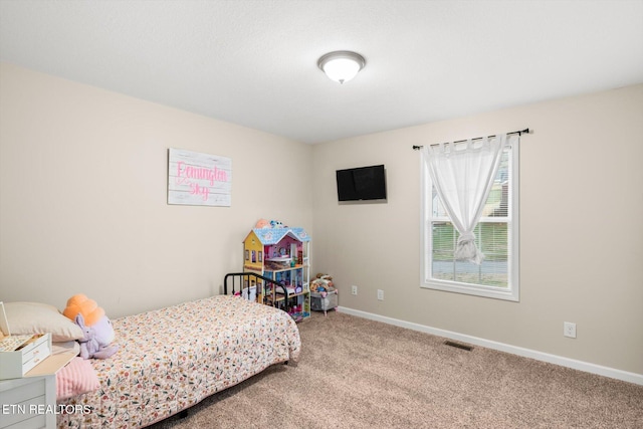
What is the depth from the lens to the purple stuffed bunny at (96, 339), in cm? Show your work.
Opposite edges: (103, 315), (103, 359)
True span across the line of sight ≈ 27.0 cm
Span in pixels = 359 − 315 = 44 px
Focal length ≈ 320 px
Depth = focal length × true span ÷ span in pixels = 320 × 27.0 ÷ 44 = 196.4 cm
